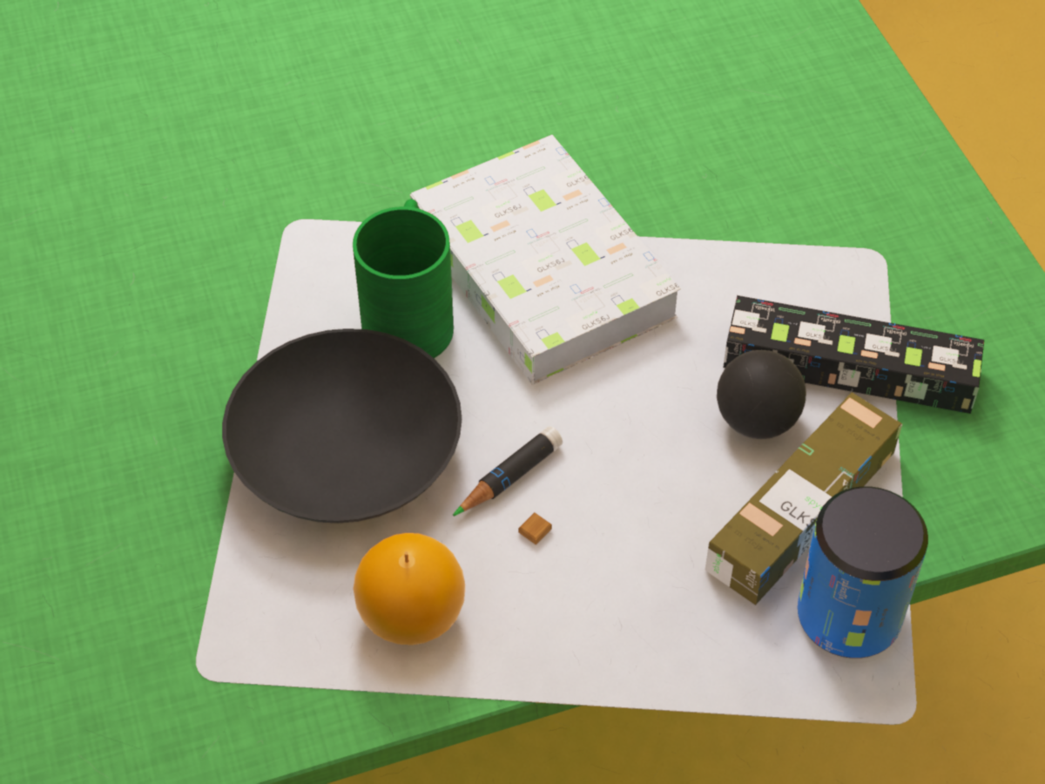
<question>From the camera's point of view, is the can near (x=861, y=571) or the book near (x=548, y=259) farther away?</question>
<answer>the book</answer>
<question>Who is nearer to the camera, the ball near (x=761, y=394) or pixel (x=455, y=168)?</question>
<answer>the ball near (x=761, y=394)</answer>
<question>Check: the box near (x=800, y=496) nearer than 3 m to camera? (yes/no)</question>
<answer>yes</answer>
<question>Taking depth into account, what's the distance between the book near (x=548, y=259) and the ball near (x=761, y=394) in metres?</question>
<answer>approximately 0.2 m</answer>
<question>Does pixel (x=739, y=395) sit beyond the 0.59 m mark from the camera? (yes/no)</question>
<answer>yes</answer>
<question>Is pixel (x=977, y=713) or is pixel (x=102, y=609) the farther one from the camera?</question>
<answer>pixel (x=977, y=713)</answer>
